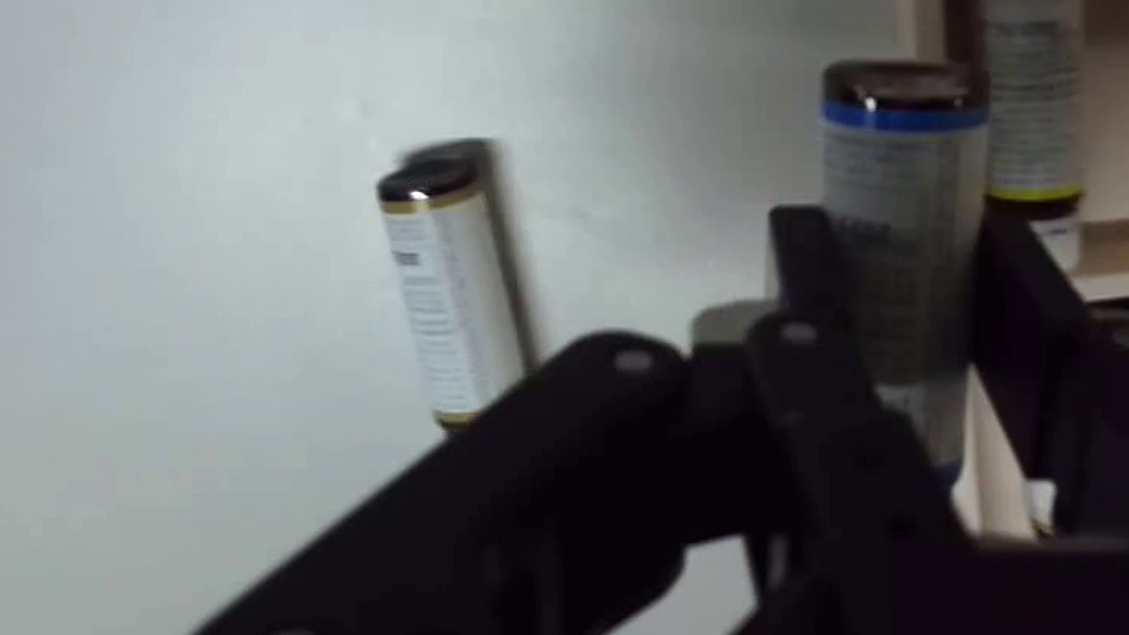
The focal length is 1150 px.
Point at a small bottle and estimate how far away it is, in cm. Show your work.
Position in the image: (452, 290)
Opposite edges: (403, 301), (504, 278)
Apparent size = √((504 − 403)² + (301 − 278)²) = 104 px
Actual size ≈ 2.4 cm
Distance = focal length × actual size / apparent size = 1150 × 2.4 / 104 = 26.5 cm
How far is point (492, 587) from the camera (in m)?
0.092
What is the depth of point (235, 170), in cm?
27.9
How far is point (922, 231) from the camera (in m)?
0.160
